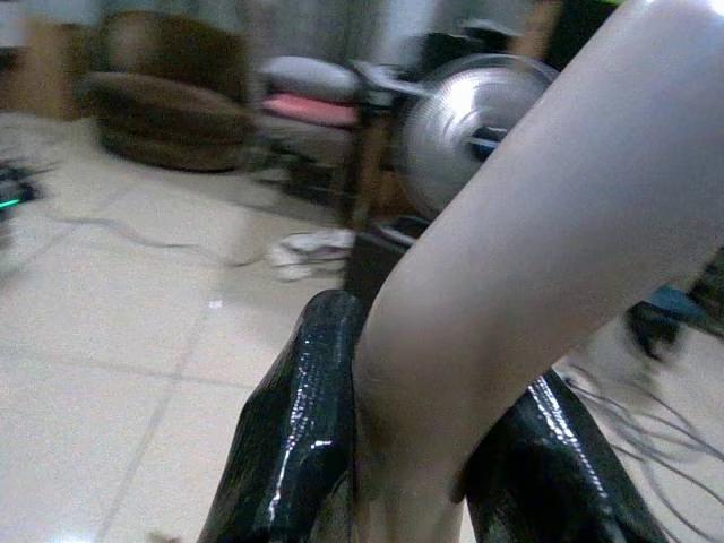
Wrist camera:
From the viewpoint of this photo, the spot at pixel (164, 396) is 943 mm away.
In this photo, of the spot at pixel (413, 123) and the spot at pixel (391, 315), the more distant one is the spot at pixel (413, 123).
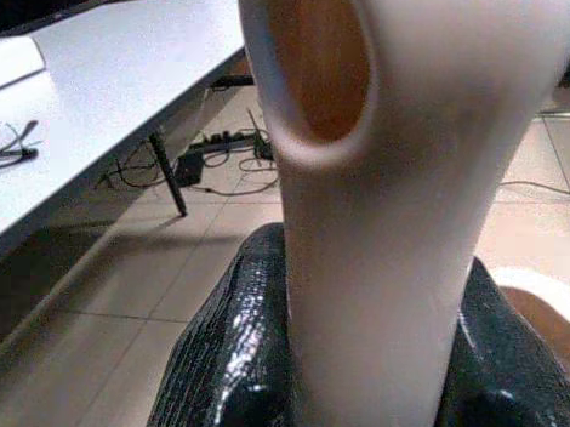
From the viewpoint of this photo, the spot at pixel (500, 168) is 65 mm away.
In this photo, of the spot at pixel (417, 404) and the spot at pixel (172, 91), the more distant one is the spot at pixel (172, 91).
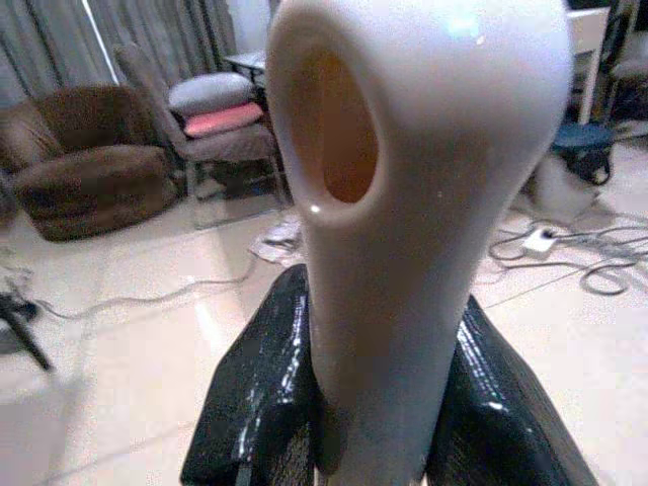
From the viewpoint of this photo, the spot at pixel (448, 395) is 62 mm away.
In this photo, of the spot at pixel (383, 443) and the spot at pixel (80, 467), the more distant one is the spot at pixel (80, 467).
